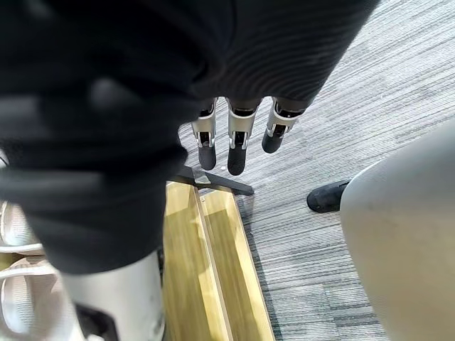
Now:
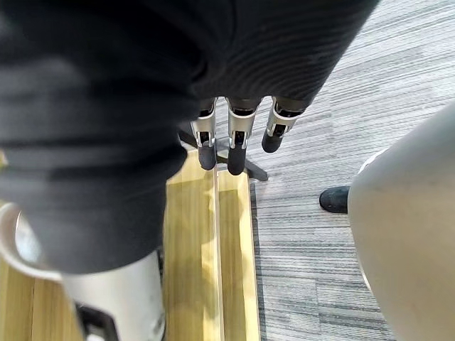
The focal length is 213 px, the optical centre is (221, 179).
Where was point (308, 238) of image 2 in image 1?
[306, 242]
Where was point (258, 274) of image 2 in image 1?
[264, 290]
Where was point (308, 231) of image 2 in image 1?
[304, 235]
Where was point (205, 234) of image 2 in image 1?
[200, 263]
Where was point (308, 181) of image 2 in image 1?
[293, 186]
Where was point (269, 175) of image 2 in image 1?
[254, 188]
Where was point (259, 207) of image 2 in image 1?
[251, 222]
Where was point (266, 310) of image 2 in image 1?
[281, 325]
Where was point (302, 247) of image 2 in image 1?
[302, 253]
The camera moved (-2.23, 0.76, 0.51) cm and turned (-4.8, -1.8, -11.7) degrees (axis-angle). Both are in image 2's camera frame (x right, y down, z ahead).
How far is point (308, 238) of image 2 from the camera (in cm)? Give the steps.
In image 1: (306, 242)
Lens distortion: small
Corrected for the turn = (306, 242) rotated by (4.8, 1.8, 11.7) degrees = (299, 240)
Shift in x = 299 - 308 = -9 px, too small to triangulate
Estimated depth ~ 53.6 cm
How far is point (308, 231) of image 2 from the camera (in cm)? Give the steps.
In image 1: (304, 235)
Lens distortion: small
Corrected for the turn = (304, 235) rotated by (4.8, 1.8, 11.7) degrees = (299, 233)
Shift in x = 299 - 308 = -9 px, too small to triangulate
Estimated depth ~ 53.9 cm
